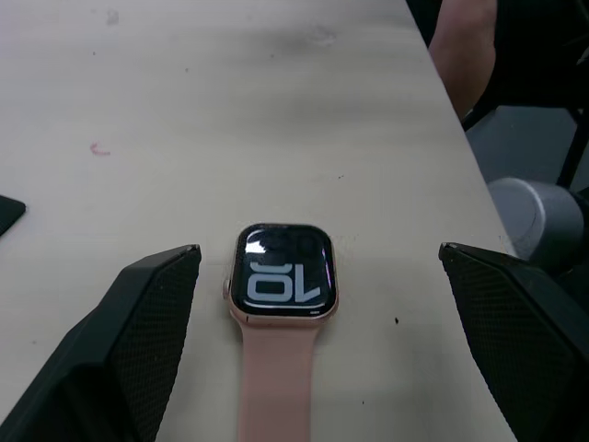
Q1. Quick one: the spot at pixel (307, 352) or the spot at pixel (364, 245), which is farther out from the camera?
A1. spot at pixel (364, 245)

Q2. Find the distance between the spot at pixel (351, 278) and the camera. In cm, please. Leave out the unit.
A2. 13.0

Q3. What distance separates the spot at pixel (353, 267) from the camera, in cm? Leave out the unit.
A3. 13.3

